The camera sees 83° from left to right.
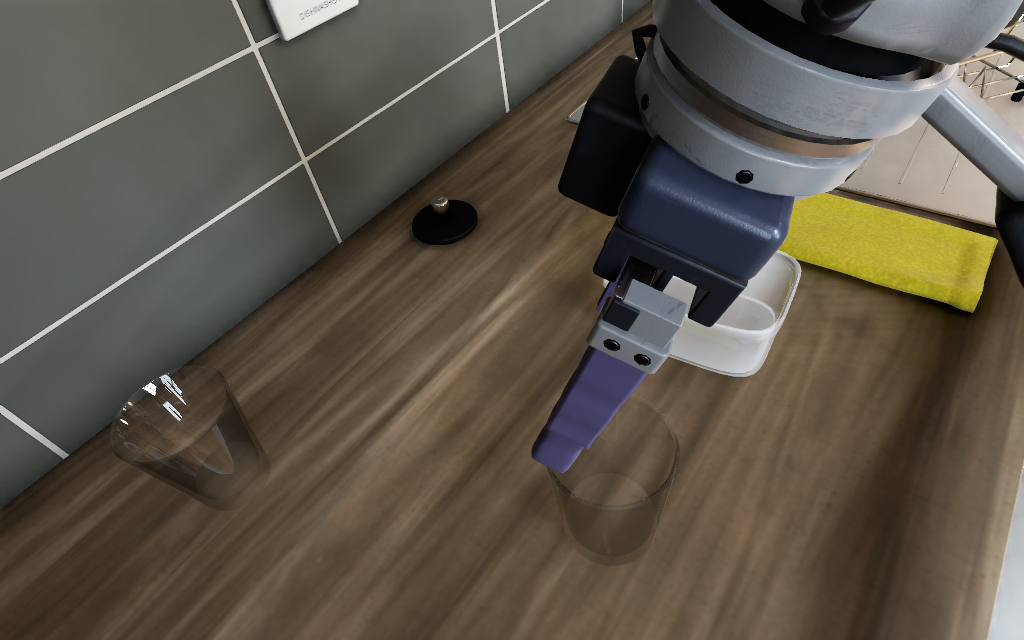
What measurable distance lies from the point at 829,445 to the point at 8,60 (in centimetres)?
58.7

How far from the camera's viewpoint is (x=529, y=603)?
356mm

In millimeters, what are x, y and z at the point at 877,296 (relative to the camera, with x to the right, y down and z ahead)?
(307, -20, 486)

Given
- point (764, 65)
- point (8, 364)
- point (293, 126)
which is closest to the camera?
point (764, 65)

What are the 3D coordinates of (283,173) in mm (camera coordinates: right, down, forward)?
(-213, -137, 539)

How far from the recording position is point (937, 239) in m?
0.508

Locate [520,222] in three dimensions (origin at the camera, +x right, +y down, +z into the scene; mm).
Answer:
(9, -103, 612)

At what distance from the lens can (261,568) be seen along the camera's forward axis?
392 millimetres

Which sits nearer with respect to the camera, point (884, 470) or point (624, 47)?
point (884, 470)

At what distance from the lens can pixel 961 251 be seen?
495mm

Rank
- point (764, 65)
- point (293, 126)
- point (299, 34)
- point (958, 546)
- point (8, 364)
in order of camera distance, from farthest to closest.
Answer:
1. point (293, 126)
2. point (299, 34)
3. point (8, 364)
4. point (958, 546)
5. point (764, 65)

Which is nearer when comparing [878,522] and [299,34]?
[878,522]

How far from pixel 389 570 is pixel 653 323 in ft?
0.995

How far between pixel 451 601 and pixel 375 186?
437 millimetres

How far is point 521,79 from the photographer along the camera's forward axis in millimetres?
771

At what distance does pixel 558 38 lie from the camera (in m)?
0.804

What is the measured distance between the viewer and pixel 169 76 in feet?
1.412

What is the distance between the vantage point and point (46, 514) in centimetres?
44.1

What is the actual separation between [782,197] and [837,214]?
474 mm

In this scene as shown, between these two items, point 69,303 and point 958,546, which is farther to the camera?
point 69,303

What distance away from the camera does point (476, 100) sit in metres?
0.715

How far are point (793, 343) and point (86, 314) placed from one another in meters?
0.555

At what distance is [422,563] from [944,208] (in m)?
0.561
